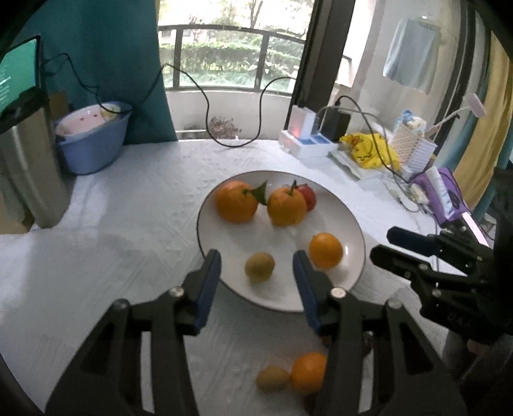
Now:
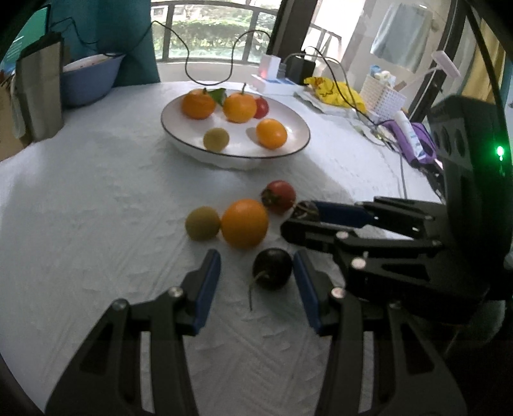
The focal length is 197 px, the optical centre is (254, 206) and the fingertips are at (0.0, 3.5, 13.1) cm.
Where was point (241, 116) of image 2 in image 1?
[289, 221]
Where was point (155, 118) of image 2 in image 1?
[179, 209]
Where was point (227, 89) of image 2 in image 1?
[266, 175]
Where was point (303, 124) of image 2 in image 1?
[356, 227]
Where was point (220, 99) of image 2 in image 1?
[263, 197]
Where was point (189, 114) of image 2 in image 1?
[227, 217]
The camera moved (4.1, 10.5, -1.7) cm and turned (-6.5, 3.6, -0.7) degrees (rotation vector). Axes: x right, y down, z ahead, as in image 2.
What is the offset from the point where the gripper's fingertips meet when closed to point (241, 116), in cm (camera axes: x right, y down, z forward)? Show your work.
Match in image 1: (289, 221)
Lens distortion: too large to triangulate
Depth by eye: about 22.7 cm
Right of the camera: about -1.6 cm
Down from the camera: about -11.2 cm
From the fingertips = (right, down, depth) - fingertips = (-1.6, -11.2, 22.7) - (0.0, 3.5, 13.1) = (-1.6, -14.7, 9.6) cm
Is that point where the fingertips would close? no
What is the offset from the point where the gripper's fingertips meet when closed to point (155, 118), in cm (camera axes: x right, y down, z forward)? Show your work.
Match in image 1: (179, 209)
Lens distortion: too large to triangulate
Depth by eye: about 22.4 cm
Right of the camera: about -13.6 cm
Down from the camera: about -12.0 cm
From the fingertips = (right, down, depth) - fingertips = (-13.6, -12.0, 22.4) - (0.0, 3.5, 13.1) = (-13.6, -15.5, 9.3) cm
Is that point where the fingertips would close? no
